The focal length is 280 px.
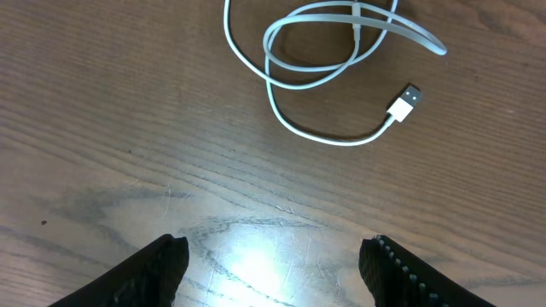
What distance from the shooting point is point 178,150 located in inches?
8.52

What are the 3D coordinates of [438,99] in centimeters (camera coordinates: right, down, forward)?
(12.6, -4.2, 21.3)

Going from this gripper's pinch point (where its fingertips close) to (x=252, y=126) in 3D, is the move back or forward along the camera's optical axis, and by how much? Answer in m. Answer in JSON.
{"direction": "forward", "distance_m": 0.119}

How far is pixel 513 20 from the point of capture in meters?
0.21

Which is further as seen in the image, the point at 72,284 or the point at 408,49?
the point at 72,284

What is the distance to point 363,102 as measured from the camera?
8.38 inches

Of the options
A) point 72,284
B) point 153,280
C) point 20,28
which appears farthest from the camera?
point 72,284

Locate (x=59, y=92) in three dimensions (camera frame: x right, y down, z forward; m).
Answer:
(-0.166, -0.047, 0.211)

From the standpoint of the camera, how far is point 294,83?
0.689 feet

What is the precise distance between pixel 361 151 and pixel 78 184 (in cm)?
22.6

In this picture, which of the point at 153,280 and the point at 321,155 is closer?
the point at 153,280

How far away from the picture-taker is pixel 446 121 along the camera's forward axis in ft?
0.70

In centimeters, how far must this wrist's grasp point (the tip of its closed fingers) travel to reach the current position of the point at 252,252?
14.1

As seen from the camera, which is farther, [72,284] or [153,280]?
[72,284]

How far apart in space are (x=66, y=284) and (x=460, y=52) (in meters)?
0.37

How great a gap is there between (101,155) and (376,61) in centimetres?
22.5

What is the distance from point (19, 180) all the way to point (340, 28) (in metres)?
0.28

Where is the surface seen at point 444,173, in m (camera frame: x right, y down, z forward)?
(0.136, 0.016, 0.220)

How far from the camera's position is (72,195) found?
0.724ft

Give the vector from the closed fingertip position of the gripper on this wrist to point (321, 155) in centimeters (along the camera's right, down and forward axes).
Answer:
(3.7, -3.2, 12.2)

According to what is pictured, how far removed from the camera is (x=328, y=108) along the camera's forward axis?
21.3 centimetres

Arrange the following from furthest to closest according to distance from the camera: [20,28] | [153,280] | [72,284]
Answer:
1. [72,284]
2. [20,28]
3. [153,280]

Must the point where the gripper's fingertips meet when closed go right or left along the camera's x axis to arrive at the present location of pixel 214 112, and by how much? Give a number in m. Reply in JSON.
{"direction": "left", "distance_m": 0.046}

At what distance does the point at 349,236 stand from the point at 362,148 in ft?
0.24

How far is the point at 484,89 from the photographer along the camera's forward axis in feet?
0.70

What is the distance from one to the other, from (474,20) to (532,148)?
111 mm

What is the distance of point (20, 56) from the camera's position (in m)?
0.21
